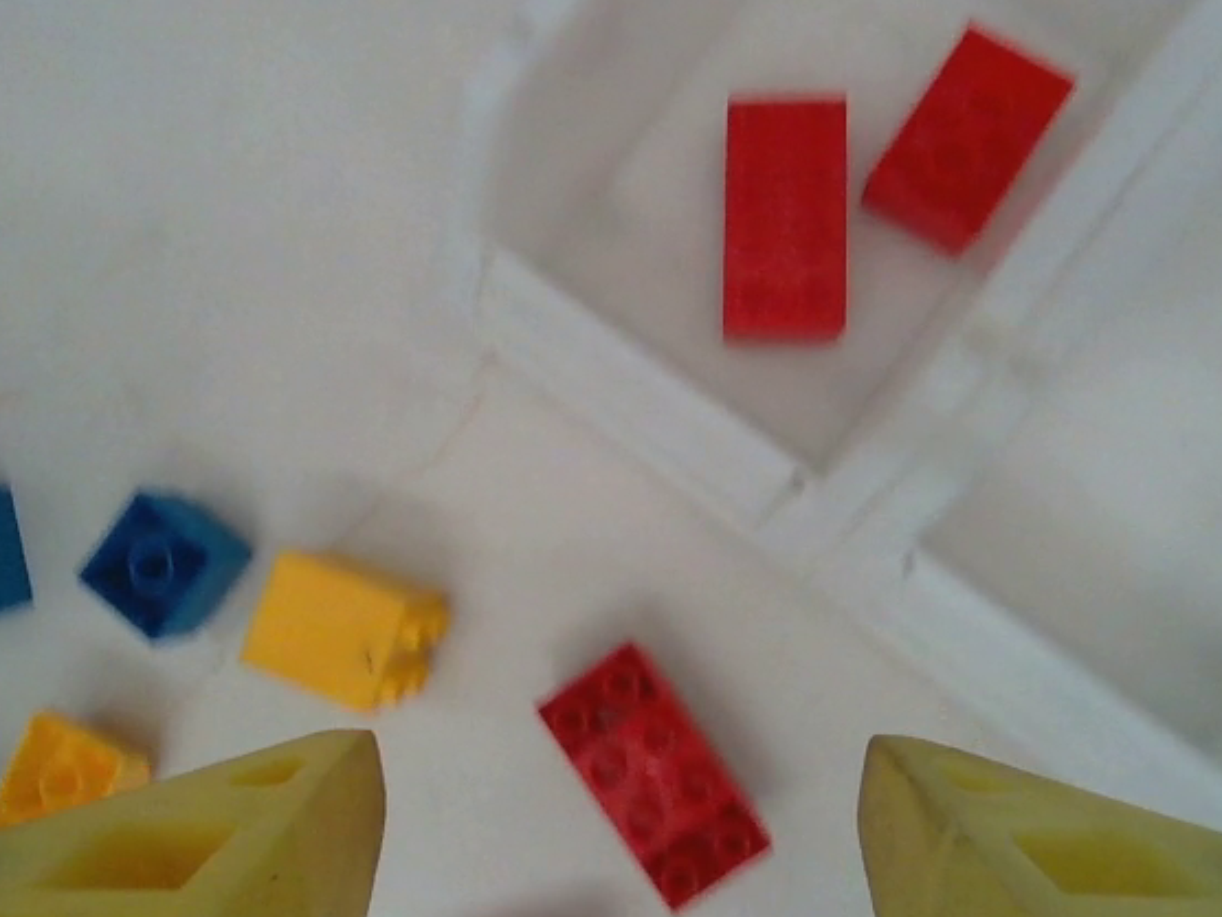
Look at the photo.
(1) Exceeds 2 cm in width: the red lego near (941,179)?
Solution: yes
